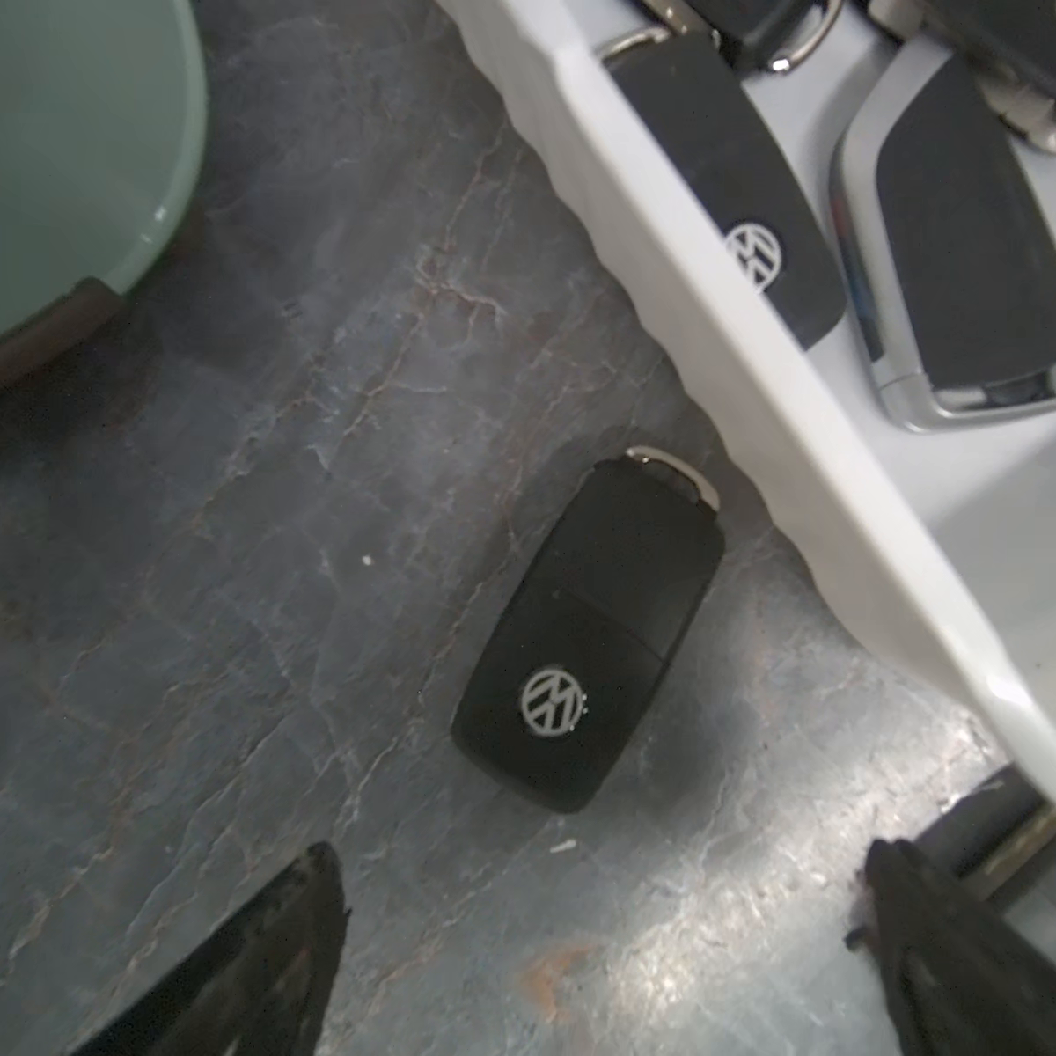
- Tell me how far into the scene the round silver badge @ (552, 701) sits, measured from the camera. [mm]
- 112 millimeters.
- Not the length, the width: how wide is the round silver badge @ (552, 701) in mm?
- 12 millimeters.
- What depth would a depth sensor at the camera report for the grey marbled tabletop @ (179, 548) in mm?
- 127 millimeters.
